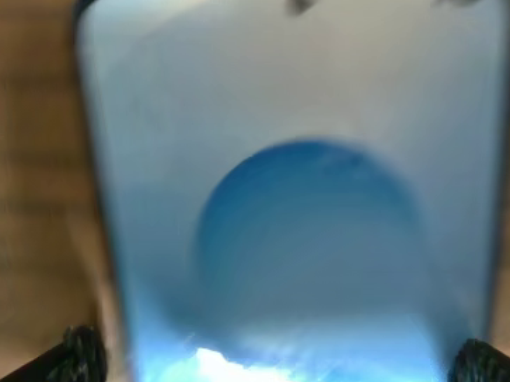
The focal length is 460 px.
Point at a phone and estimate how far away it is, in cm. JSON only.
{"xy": [299, 94], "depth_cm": 8.6}
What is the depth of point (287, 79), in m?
0.085
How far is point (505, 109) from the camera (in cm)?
9.1
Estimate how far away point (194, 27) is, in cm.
8.2
